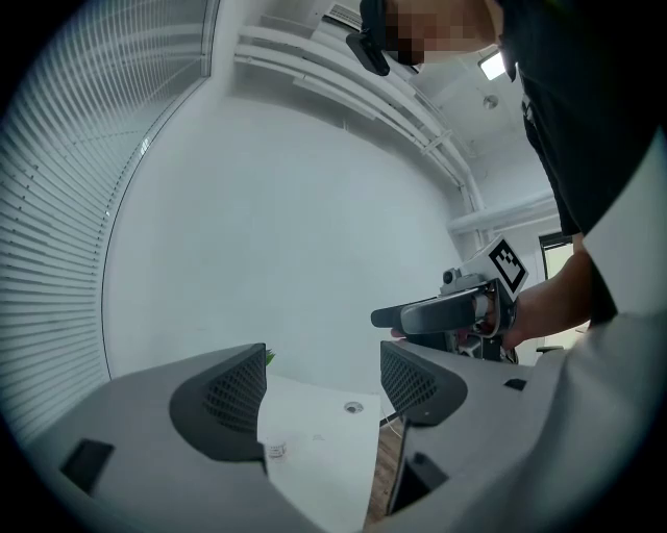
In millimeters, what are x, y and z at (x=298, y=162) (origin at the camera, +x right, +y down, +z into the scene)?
(-230, -710, 965)

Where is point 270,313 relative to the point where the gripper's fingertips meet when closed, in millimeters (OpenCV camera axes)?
(-330, 203, 665)

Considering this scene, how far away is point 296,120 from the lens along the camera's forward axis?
1.01 m

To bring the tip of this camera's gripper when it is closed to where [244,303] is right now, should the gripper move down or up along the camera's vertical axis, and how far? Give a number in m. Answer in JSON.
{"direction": "down", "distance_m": 0.141}

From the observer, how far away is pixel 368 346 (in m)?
1.01

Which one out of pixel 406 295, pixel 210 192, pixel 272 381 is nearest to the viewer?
pixel 272 381

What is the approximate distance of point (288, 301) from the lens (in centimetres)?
82.6

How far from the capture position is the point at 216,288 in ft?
2.21

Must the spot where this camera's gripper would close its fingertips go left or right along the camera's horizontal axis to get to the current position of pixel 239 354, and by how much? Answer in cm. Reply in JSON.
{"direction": "left", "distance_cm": 5.5}

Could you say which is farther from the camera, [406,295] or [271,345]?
[406,295]

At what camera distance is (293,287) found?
0.85m

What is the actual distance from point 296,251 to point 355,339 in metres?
0.69

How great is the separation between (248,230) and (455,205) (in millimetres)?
2807

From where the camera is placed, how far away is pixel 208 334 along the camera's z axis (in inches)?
24.58

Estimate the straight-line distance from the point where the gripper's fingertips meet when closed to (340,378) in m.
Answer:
1.01

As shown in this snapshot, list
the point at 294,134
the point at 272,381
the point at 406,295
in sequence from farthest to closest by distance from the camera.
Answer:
1. the point at 406,295
2. the point at 294,134
3. the point at 272,381

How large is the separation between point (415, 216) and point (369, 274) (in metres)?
0.92

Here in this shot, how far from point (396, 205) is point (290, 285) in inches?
47.06

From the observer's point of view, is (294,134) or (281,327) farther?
(294,134)

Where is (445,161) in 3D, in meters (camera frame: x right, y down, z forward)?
(1.461, -1.332, 1.546)

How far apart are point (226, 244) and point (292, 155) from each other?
74.6cm

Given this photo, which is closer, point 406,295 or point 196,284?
point 196,284

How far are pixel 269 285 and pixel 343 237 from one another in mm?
560

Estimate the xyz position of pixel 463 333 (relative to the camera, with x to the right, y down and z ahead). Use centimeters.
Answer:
(17.4, 9.1, 16.3)

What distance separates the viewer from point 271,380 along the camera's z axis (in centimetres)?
59.8

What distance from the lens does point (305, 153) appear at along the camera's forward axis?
39.46 inches

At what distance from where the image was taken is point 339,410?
439mm
